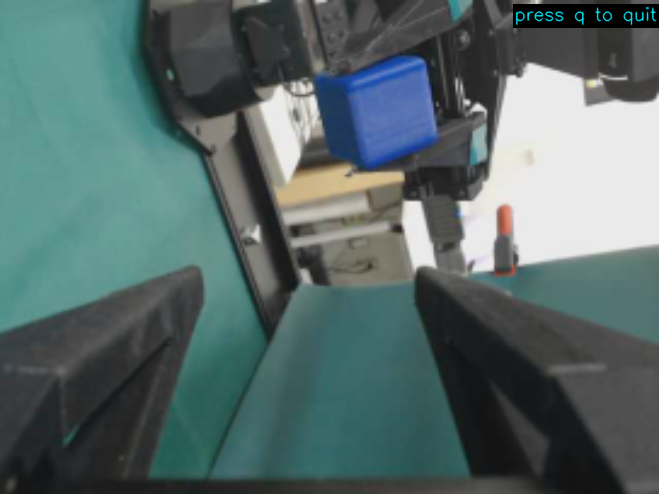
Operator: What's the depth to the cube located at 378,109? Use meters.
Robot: 0.279 m
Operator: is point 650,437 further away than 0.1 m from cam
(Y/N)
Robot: N
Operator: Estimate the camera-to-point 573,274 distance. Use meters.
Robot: 0.840 m
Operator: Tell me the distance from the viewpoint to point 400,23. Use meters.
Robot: 0.297 m
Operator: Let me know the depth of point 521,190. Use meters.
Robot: 2.732 m
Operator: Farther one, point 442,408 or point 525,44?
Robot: point 442,408
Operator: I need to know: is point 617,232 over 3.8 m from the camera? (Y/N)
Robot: N
